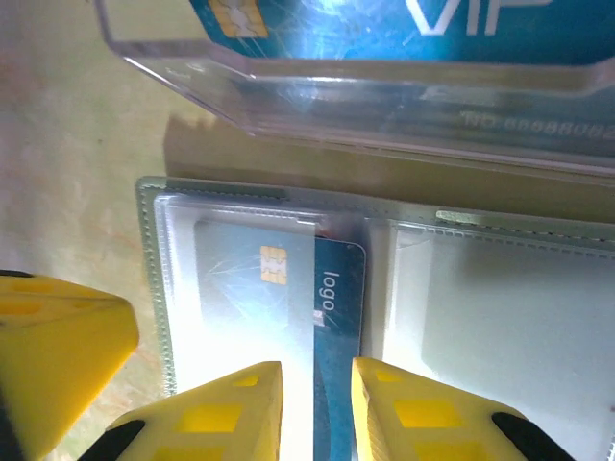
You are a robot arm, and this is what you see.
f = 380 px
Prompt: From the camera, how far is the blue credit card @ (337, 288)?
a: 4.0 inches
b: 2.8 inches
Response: a

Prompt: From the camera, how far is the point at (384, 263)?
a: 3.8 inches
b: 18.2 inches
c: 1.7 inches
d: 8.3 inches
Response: a

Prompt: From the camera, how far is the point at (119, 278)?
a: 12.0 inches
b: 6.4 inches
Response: b

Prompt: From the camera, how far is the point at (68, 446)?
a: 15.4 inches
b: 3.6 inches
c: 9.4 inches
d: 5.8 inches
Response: c

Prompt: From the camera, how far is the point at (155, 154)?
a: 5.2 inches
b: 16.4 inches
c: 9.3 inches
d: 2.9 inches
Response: a

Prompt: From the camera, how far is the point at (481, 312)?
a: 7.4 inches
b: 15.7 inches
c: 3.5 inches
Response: c

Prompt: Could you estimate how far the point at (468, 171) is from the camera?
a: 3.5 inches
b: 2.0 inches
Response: a

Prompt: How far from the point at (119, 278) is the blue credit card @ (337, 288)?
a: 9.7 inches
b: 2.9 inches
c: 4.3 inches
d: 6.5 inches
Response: c

